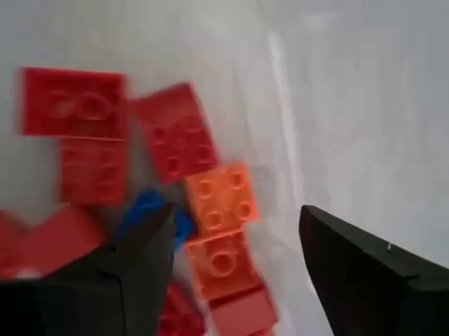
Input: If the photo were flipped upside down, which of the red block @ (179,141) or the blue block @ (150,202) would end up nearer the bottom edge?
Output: the red block
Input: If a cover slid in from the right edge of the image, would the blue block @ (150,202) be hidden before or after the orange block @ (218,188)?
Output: after
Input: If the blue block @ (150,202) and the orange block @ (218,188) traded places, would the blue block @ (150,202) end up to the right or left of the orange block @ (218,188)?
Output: right
